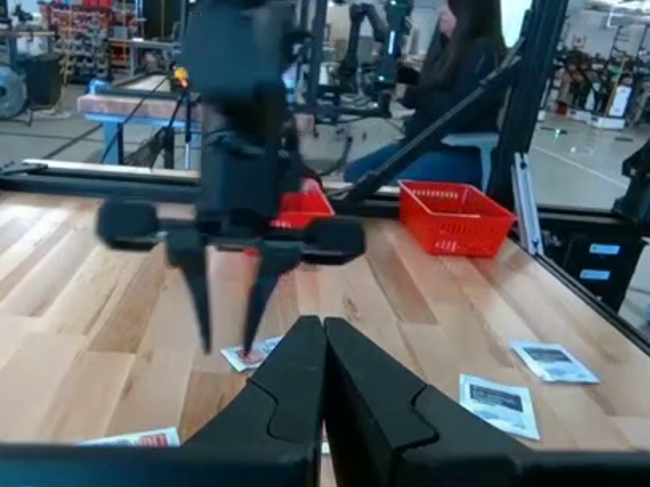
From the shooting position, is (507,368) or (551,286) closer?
(507,368)

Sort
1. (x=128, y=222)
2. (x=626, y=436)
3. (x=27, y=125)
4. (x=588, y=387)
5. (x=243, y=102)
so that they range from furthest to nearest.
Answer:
(x=27, y=125) > (x=588, y=387) > (x=626, y=436) > (x=128, y=222) > (x=243, y=102)

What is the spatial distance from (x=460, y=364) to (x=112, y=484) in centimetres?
43.3

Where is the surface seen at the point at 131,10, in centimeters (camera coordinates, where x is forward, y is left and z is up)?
(378.2, 144.5, 174.2)

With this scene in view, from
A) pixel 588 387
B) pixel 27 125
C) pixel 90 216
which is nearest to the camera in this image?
pixel 588 387

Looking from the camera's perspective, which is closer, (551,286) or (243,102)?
(243,102)

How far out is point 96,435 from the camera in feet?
1.024

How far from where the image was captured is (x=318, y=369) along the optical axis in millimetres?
79

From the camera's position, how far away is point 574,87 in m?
3.740

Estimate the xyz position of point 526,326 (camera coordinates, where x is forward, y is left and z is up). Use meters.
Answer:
(0.515, -0.194, -0.081)

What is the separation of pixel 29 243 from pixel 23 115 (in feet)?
13.802

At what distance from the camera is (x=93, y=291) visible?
18.98 inches

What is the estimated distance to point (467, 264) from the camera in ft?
2.120

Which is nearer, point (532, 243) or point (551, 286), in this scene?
point (551, 286)

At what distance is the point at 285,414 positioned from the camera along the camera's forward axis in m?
0.063

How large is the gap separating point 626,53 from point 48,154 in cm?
393.3

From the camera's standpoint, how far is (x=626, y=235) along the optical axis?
2.682ft

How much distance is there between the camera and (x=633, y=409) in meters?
0.406

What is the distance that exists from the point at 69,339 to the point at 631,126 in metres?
4.080

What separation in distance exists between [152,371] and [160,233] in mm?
109

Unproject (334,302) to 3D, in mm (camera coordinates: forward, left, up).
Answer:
(518, -9, -59)

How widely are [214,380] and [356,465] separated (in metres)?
0.320

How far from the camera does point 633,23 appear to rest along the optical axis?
3.532m
